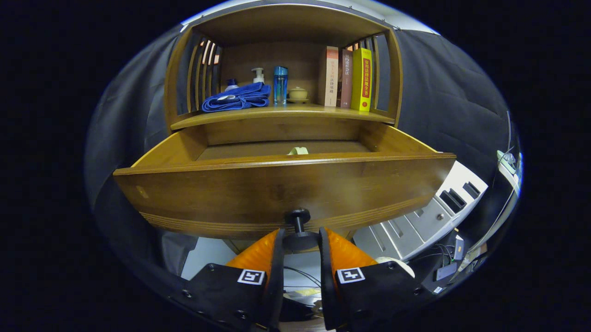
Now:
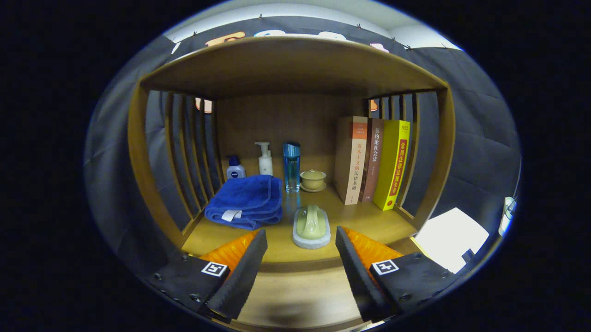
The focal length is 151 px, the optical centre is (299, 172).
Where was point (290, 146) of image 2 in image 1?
[279, 68]
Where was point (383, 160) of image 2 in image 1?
[354, 74]
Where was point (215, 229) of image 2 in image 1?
[208, 114]
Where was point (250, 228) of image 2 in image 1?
[239, 107]
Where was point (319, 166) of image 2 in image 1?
[304, 86]
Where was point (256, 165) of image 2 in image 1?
hidden
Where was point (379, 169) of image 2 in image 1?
[352, 81]
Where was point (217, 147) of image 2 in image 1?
[220, 76]
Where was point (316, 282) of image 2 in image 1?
hidden
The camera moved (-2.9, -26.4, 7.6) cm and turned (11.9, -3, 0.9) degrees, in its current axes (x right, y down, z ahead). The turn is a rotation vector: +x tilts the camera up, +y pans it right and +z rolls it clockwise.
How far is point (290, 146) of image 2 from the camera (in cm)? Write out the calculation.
Same point in image 1: (279, 68)
Lens distortion: too large to triangulate
Depth by eye ≈ 46.2 cm
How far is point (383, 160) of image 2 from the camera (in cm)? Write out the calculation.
Same point in image 1: (354, 74)
Lens distortion: too large to triangulate
Depth by eye ≈ 37.0 cm
